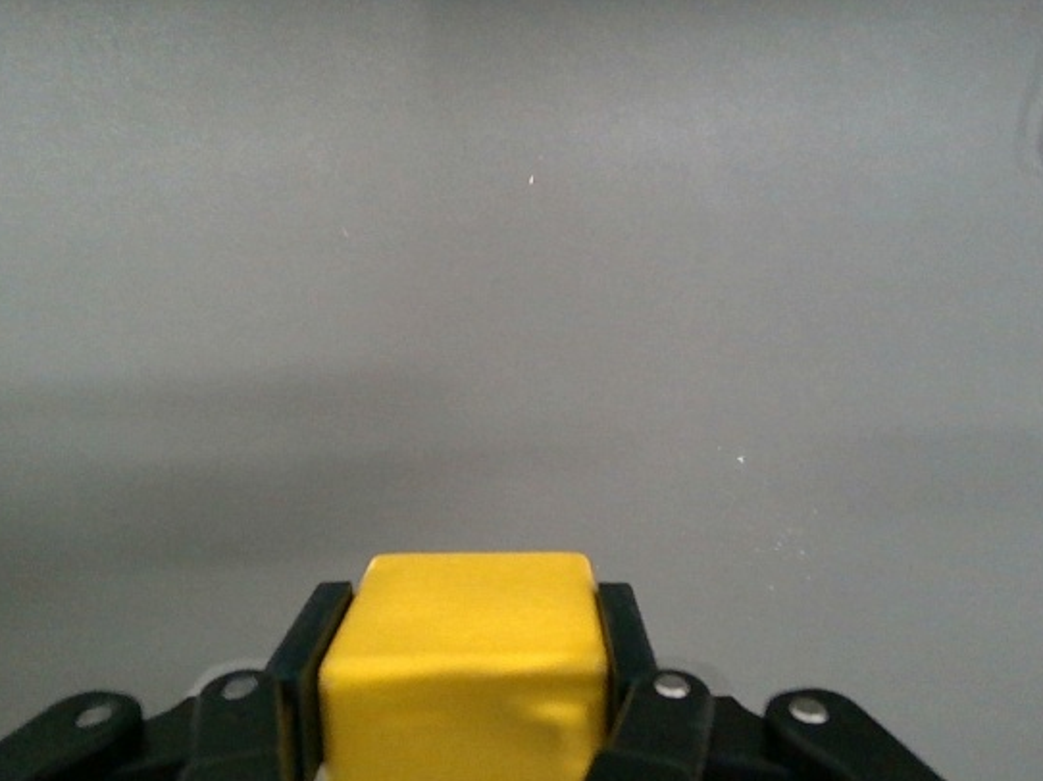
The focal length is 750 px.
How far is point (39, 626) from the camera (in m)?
0.541
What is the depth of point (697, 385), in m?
0.496
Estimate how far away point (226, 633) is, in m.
0.542
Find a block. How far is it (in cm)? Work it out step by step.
Pixel: (466, 664)
Edges: (320, 689), (605, 689)
Apparent size = 605 - 320 = 285 px
Physical size: about 4.6 cm
Depth = focal length * physical size / apparent size = 750 * 4.6 / 285 = 12.1 cm
